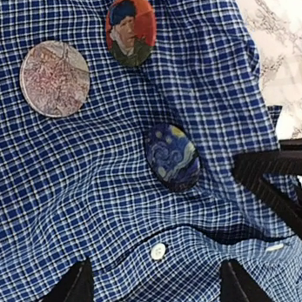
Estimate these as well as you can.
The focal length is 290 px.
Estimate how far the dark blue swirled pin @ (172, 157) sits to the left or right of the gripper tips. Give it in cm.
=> 1.1 cm right or so.
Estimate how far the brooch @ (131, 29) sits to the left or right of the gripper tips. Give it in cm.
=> 1.5 cm left or so.
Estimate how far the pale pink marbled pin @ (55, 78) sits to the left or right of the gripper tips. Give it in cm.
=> 5.7 cm left or so.
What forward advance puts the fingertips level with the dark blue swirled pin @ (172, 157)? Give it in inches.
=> About 3.7 in.
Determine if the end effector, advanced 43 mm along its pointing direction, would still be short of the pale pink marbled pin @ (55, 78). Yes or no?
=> yes
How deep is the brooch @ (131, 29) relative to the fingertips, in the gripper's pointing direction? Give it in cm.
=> Around 11.2 cm forward.
